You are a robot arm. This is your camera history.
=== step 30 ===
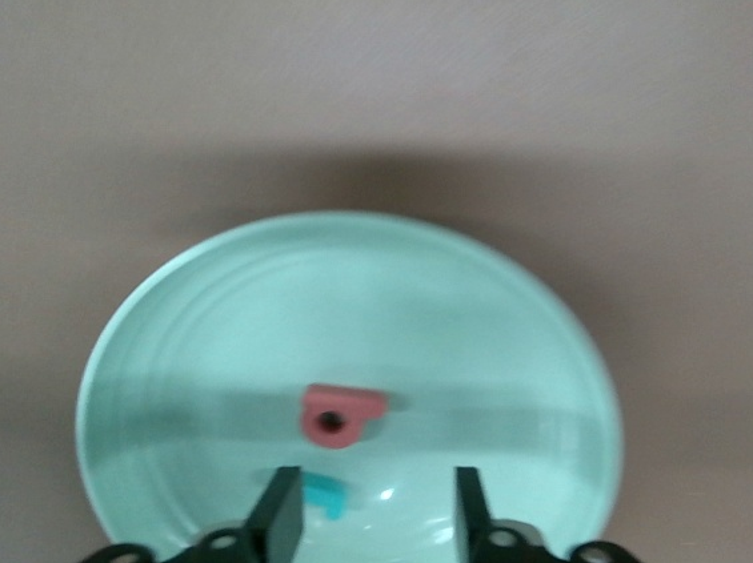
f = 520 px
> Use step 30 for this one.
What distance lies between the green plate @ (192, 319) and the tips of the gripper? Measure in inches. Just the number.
3.5
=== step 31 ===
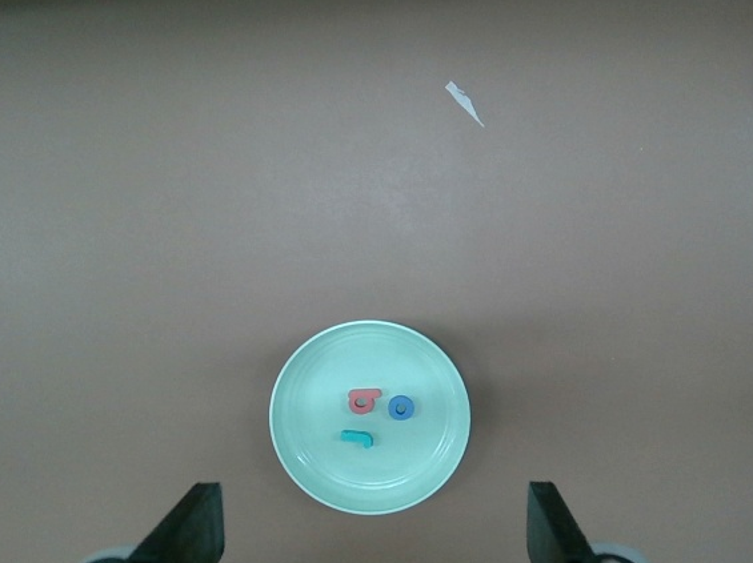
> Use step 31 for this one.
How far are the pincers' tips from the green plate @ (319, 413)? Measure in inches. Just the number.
14.8
